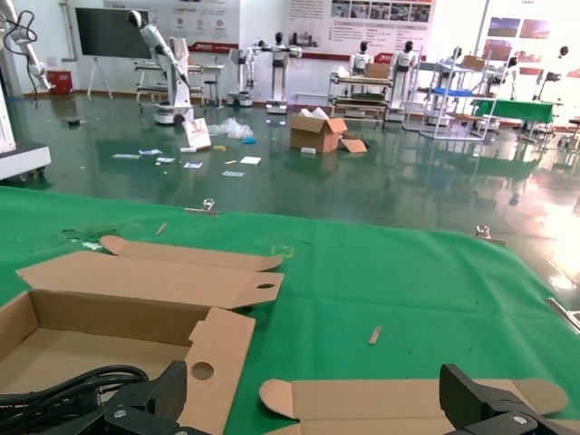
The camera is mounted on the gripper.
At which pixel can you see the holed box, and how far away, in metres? <217, 344>, 0.34m
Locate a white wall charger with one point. No white wall charger in this image
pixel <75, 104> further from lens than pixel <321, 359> Yes
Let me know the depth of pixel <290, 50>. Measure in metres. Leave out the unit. 5.24
